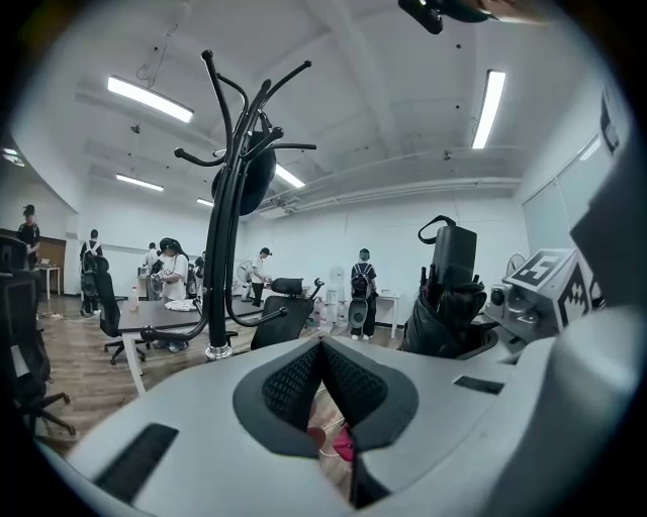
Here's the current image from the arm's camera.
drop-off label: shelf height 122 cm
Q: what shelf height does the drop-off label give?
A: 122 cm
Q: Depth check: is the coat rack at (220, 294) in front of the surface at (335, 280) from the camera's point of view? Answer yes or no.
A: yes
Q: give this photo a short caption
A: fisheye view of a busy white-walled workspace
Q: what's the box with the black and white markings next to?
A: it's next to the black bag on the right side.
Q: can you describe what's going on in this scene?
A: it's a fisheye view of a bright room with white walls, a wood-look floor and strip lights on the ceiling. several people are standing around in the background, some wearing caps, with desks and black office chairs nearby. a black stand with curved arms rises up close to the camera, and pale gripper parts fill the bottom of the view.
